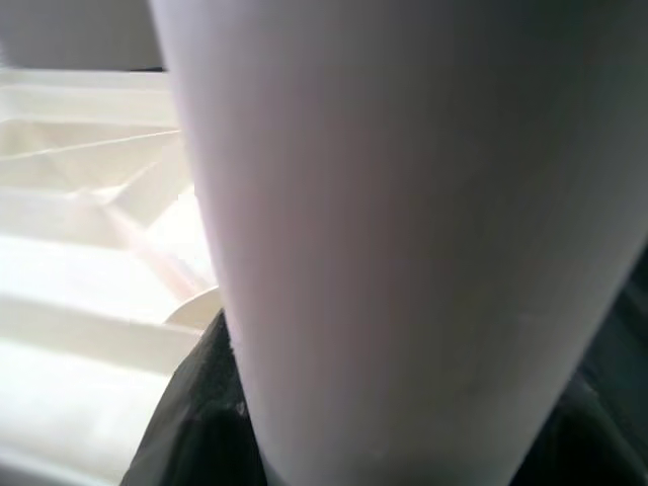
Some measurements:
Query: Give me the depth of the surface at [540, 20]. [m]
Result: about 0.039 metres
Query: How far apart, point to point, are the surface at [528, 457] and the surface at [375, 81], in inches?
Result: about 2.3 inches
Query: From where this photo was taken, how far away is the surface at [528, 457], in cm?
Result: about 6.2 centimetres
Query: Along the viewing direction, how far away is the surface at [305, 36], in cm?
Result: about 4.2 centimetres
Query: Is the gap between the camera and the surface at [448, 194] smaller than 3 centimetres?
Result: no
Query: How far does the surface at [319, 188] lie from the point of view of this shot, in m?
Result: about 0.048 metres
